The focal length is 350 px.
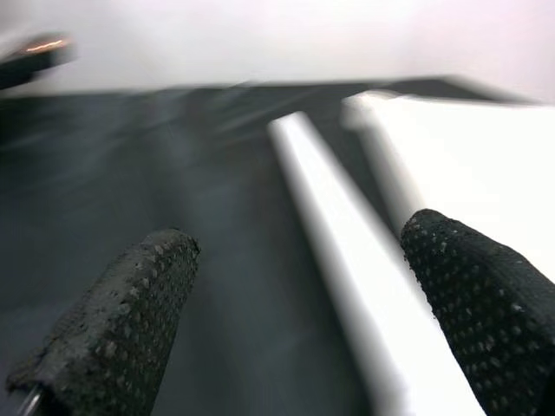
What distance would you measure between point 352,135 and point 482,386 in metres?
0.378

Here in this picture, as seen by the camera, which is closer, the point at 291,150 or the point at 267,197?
the point at 267,197

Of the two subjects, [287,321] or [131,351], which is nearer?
[131,351]

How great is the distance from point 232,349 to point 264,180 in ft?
0.570

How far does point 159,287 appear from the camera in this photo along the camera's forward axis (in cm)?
7.3

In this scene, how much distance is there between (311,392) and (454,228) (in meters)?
0.130

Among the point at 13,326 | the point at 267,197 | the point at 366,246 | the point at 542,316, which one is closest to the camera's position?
the point at 542,316

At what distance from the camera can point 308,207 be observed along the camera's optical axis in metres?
0.299

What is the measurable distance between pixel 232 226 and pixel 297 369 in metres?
0.122

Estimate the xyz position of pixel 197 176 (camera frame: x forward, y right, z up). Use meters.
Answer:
(0.328, -0.077, 0.029)

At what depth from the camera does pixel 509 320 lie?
0.061 m

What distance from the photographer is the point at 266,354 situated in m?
0.191

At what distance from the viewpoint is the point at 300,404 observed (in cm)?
17.2

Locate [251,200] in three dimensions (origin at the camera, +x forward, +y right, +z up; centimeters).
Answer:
(30.4, -2.5, 0.6)

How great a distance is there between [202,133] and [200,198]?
13.0 centimetres

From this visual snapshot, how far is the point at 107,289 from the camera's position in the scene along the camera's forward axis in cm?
6.4

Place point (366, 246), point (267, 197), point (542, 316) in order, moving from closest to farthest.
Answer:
1. point (542, 316)
2. point (366, 246)
3. point (267, 197)

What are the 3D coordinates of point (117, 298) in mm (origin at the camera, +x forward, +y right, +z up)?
(62, -29, -16)

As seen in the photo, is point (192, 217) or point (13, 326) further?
point (192, 217)

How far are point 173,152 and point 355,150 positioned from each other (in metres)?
0.195

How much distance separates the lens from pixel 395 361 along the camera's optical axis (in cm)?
18.9

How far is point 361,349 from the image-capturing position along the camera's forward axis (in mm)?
196

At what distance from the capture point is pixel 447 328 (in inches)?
3.16
